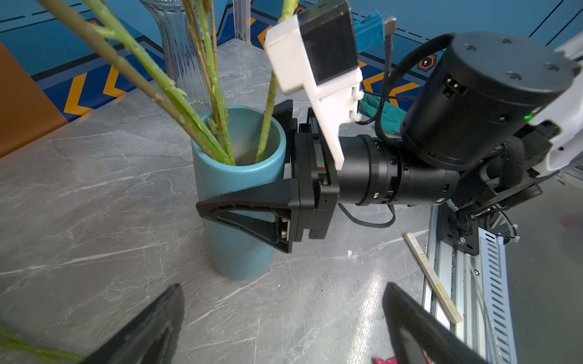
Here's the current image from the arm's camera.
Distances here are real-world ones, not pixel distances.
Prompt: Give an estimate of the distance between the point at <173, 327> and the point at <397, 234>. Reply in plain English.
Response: Roughly 38.6 centimeters in a straight line.

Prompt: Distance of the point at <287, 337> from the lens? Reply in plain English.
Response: About 26.9 centimeters from the camera.

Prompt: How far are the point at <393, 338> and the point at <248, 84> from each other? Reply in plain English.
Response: The distance is about 59.6 centimeters.

